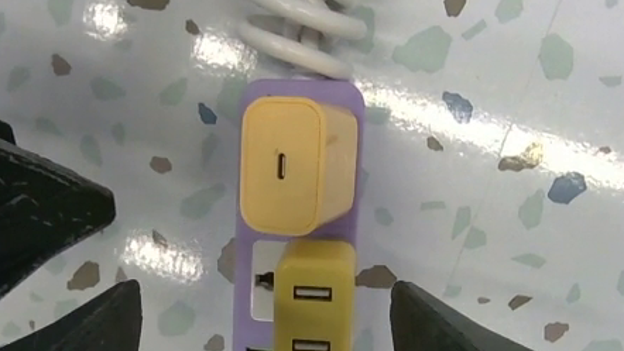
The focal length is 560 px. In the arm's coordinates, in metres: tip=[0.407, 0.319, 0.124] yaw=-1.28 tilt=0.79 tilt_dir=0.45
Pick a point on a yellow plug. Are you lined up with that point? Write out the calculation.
Yellow plug: at (316, 268)
Where the gripper would land if lowered straight down: (280, 274)
Error right in the image ≈ 0.011 m
Error up in the image ≈ 0.002 m
Image right, in the arm's axes = (cos(yaw), sin(yaw)) = (cos(-1.28), sin(-1.28)) = (0.287, -0.958)
Image up, in the arm's axes = (-sin(yaw), cos(yaw)) = (0.958, 0.287)
Move = error right * image right + error up * image up = 0.011 * (0.287, -0.958) + 0.002 * (0.958, 0.287) = (0.005, -0.010) m
New position = tip + move = (0.407, 0.319) + (0.005, -0.010) = (0.412, 0.309) m
Distance to move = sqrt(0.005^2 + (-0.010)^2) = 0.011 m
Lined up (within 0.02 m)? 0.011 < 0.02, so yes
